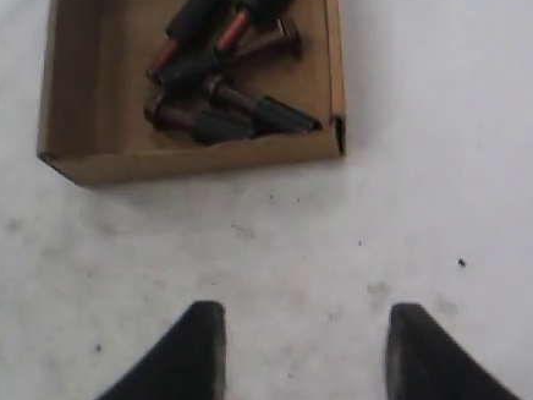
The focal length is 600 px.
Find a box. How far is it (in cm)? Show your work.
Position in the image: (66, 97)
Edges: (45, 50), (341, 50)
Size in pixels = 341 - 45 = 296 px
Physical size ≈ 15.6 cm
Depth = focal length × physical size / size in pixels = 600 × 15.6 / 296 = 31.6 cm
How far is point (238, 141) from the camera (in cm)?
29.5
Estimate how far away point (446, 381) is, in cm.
8.7
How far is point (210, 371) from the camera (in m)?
0.103
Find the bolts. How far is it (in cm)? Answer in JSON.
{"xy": [218, 53], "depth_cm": 32.6}
